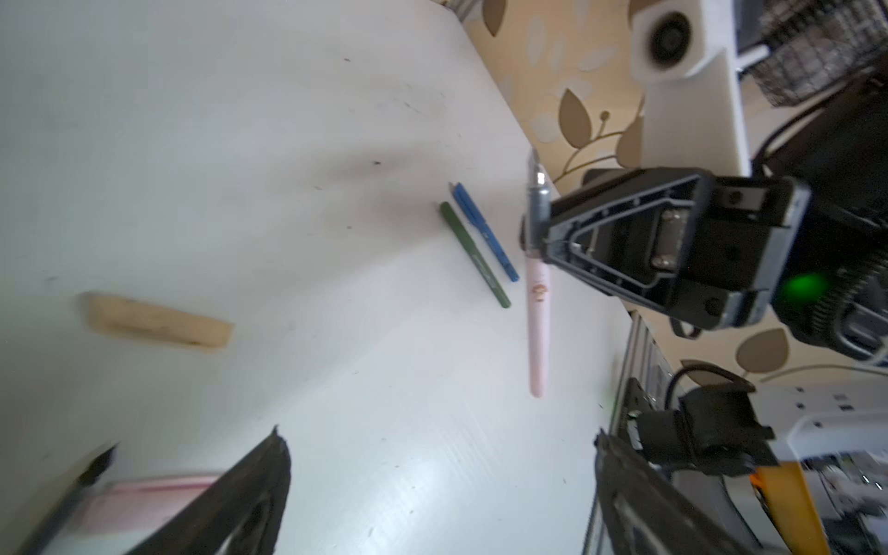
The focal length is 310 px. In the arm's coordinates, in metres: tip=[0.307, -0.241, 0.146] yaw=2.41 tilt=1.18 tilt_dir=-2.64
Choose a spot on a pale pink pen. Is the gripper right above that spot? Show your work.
Pale pink pen: pixel (538, 216)
Going straight down, the gripper lands at: (298, 478)
Offset right in the picture ≈ 0.027 m
Offset up in the picture ≈ 0.084 m
Picture right, in the arm's axes = (cos(yaw), sin(yaw)) = (cos(2.41), sin(2.41)) = (-0.744, 0.668)
Picture up, in the arm's axes = (-sin(yaw), cos(yaw)) = (-0.668, -0.744)
Move = offset right · picture right + offset up · picture up = 0.027 · (-0.744, 0.668) + 0.084 · (-0.668, -0.744) = (-0.076, -0.044) m
Goal = tip + move = (0.307, -0.241) + (-0.076, -0.044) = (0.231, -0.285) m
Length of the move = √((-0.076)² + (-0.044)²) = 0.088 m
Lined up (within 0.02 m)? 0.088 ≥ 0.02, so no
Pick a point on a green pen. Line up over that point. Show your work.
Green pen: pixel (448, 212)
Going straight down, the gripper lands at: (298, 478)
Offset right in the picture ≈ 0.101 m
Offset up in the picture ≈ 0.245 m
Picture right, in the arm's axes = (cos(yaw), sin(yaw)) = (cos(2.41), sin(2.41)) = (-0.744, 0.668)
Picture up, in the arm's axes = (-sin(yaw), cos(yaw)) = (-0.668, -0.744)
Move = offset right · picture right + offset up · picture up = 0.101 · (-0.744, 0.668) + 0.245 · (-0.668, -0.744) = (-0.239, -0.115) m
Goal = tip + move = (0.307, -0.241) + (-0.239, -0.115) = (0.068, -0.356) m
Length of the move = √((-0.239)² + (-0.115)²) = 0.265 m
Lined up before the move (within 0.02 m)? 0.265 ≥ 0.02, so no
